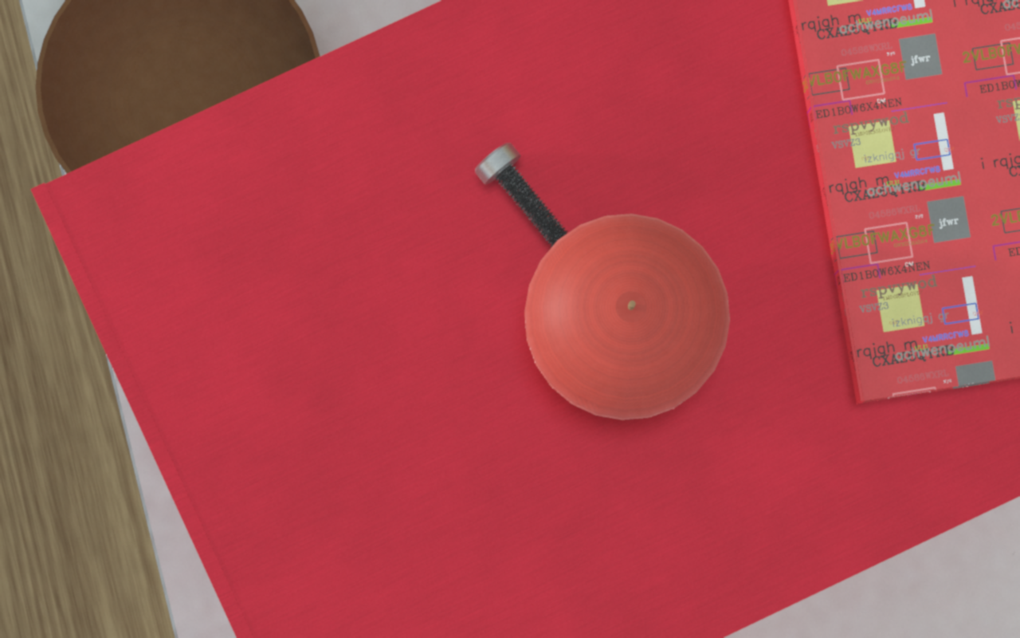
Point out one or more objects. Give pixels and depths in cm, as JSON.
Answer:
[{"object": "bolt", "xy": [519, 191], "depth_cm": 114.2}]

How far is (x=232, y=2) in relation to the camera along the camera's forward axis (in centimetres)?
171.6

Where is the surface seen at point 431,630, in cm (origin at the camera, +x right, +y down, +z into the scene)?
(-3.2, 12.6, 113.5)

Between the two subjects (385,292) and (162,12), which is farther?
(162,12)

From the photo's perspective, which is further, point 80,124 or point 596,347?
point 80,124

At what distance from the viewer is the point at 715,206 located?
3.784 ft

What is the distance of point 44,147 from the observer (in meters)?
2.588

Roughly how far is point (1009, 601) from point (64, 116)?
25.20 inches

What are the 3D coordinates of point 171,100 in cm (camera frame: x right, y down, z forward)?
(-20.7, -13.3, 172.3)

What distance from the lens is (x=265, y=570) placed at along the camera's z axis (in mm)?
1138

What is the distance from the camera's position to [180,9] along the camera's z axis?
1723 millimetres

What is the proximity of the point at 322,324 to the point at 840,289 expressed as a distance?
211 mm

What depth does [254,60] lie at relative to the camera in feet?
5.656

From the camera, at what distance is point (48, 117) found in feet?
5.517

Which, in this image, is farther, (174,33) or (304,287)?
(174,33)

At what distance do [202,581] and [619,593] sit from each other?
607 mm

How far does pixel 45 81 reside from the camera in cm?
168.4

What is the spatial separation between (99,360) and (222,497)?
57.11 inches
